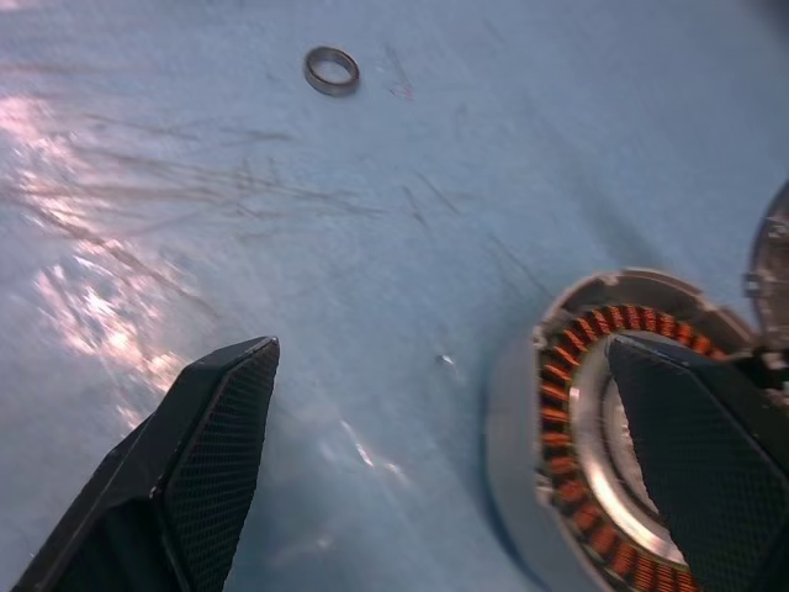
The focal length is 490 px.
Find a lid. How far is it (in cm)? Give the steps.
Location: (768, 276)
Opposite edges: (767, 211), (767, 343)
Size in pixels = 343 − 211 = 132 px
Physical size ≈ 3.3 cm
Distance = focal length × physical size / size in pixels = 490 × 3.3 / 132 = 12.2 cm
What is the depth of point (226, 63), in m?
0.172
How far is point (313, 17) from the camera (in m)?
0.194
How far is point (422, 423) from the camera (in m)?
0.144
